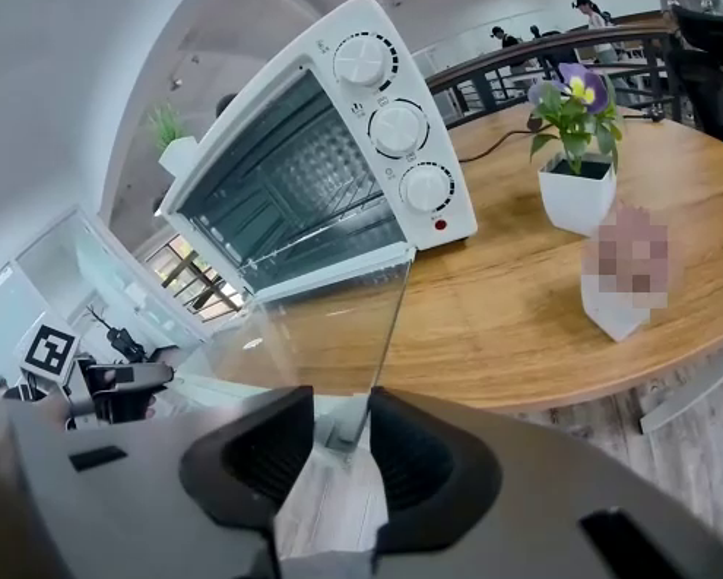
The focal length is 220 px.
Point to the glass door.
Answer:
[308, 326]

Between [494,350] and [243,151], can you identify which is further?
[243,151]

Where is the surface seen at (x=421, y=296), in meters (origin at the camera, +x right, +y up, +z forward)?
(0.065, -0.007, 0.237)

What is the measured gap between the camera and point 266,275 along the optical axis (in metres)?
0.40

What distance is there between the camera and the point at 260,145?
0.848 ft

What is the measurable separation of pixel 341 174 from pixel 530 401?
47.7 cm

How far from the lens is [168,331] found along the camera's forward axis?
249.5cm

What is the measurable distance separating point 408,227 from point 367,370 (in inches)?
6.12

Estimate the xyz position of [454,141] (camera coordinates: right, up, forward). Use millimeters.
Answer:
(308, 470, 601)

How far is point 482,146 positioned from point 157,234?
5.67m

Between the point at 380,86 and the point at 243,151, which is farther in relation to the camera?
the point at 243,151

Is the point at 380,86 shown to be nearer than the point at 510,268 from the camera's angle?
Yes

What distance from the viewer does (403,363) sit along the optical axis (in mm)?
190

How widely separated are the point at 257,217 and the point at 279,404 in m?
0.46

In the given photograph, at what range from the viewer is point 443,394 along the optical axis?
15.6cm

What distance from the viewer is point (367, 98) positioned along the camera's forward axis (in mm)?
150

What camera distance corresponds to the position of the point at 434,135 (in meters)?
0.16

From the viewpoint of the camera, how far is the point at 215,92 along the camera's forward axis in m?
2.54
